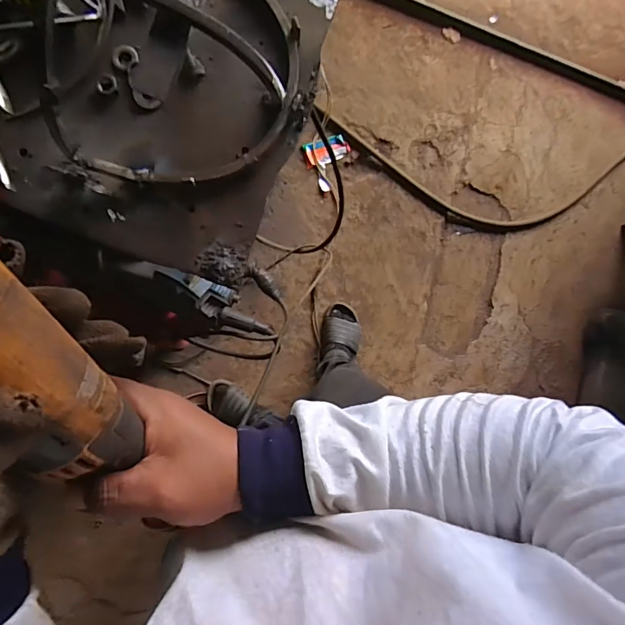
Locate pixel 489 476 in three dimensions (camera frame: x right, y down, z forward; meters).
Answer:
(0.105, 0.098, 0.265)

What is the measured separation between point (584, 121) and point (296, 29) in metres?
1.113

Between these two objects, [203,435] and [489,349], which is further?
[489,349]

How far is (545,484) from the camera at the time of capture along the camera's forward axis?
251 mm

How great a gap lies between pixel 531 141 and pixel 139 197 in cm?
114.6

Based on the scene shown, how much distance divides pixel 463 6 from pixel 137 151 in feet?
3.864

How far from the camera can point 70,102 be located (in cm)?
41.5

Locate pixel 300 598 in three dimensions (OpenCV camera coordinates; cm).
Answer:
(-0.6, 15.5, 24.0)

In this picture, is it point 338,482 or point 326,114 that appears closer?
point 338,482

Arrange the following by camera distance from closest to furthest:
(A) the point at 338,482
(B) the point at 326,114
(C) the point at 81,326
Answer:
(C) the point at 81,326 → (A) the point at 338,482 → (B) the point at 326,114

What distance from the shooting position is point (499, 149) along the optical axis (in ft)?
3.943

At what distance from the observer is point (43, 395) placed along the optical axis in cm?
19.8

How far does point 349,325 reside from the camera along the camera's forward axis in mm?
1179

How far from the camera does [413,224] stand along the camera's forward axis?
4.003 ft

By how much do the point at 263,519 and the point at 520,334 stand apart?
3.773 ft

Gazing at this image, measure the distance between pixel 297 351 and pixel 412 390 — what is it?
0.341m

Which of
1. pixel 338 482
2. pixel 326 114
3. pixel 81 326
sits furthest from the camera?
pixel 326 114

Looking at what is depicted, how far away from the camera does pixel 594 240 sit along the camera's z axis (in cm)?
121.8

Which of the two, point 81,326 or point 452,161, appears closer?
point 81,326

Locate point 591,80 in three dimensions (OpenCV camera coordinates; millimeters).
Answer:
(767, -638, 1221)

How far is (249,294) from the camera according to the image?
1116mm

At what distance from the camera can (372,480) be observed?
274mm

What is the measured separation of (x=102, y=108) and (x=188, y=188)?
4.56 inches
